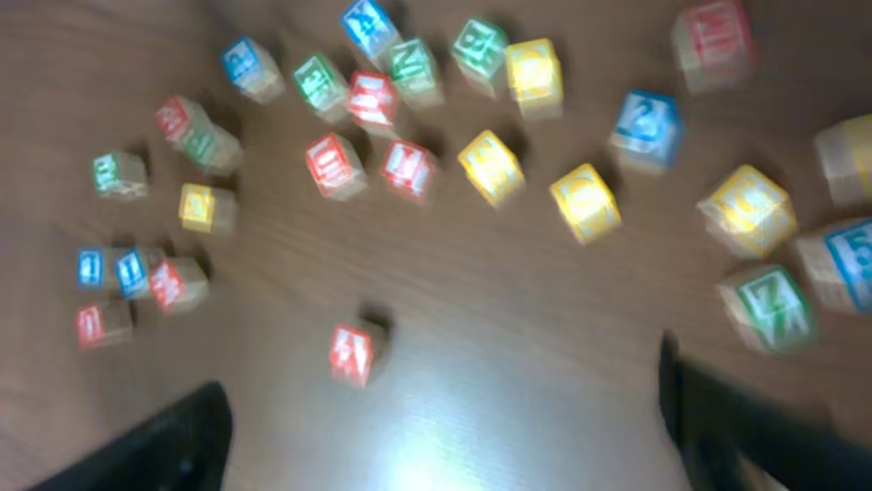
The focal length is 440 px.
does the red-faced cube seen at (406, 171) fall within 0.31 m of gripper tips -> yes
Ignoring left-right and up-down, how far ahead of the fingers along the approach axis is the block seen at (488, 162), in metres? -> 0.230 m or so.
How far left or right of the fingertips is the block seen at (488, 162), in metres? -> 0.038 m to the right or so.
